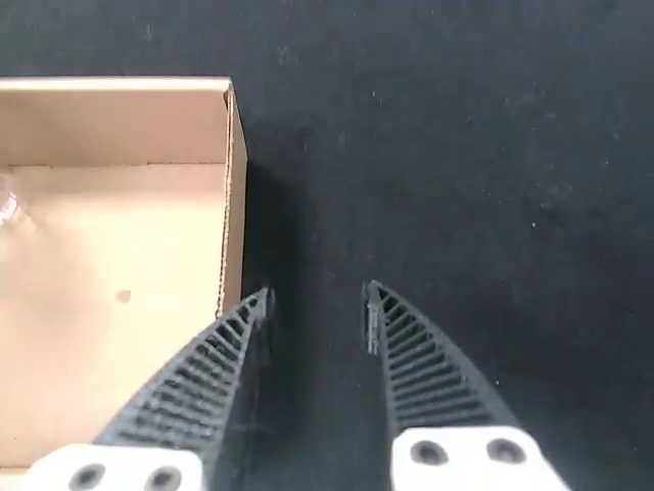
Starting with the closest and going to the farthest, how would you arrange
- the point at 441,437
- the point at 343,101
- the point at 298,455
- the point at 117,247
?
the point at 441,437
the point at 298,455
the point at 117,247
the point at 343,101

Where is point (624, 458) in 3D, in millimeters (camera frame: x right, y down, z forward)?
(117, 84, 177)

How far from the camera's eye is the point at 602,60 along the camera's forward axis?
0.882 feet

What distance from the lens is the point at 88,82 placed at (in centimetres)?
19.2

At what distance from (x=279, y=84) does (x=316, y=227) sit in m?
0.095

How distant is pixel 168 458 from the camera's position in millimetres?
77

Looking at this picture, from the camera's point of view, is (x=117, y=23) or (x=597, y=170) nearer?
(x=597, y=170)

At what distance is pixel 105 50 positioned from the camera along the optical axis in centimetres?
27.7

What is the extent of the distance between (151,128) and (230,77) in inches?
2.95

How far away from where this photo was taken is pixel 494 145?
0.244 meters

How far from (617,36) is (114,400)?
33.3 centimetres

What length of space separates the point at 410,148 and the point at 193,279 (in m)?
0.129

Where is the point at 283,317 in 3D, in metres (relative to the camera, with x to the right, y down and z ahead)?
(-0.017, 0.034, 0.205)

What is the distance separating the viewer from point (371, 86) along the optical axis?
263mm

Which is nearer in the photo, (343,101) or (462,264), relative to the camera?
(462,264)

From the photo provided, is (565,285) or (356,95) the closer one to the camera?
(565,285)

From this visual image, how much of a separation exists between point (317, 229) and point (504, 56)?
0.514ft

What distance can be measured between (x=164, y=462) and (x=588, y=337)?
0.611 feet

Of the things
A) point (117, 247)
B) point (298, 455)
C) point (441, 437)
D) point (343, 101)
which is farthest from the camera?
point (343, 101)

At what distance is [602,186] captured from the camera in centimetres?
23.2

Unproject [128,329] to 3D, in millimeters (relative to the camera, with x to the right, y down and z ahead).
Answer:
(-83, 38, 199)

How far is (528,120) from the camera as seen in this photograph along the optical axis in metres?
0.251

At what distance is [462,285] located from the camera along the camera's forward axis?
0.689 feet
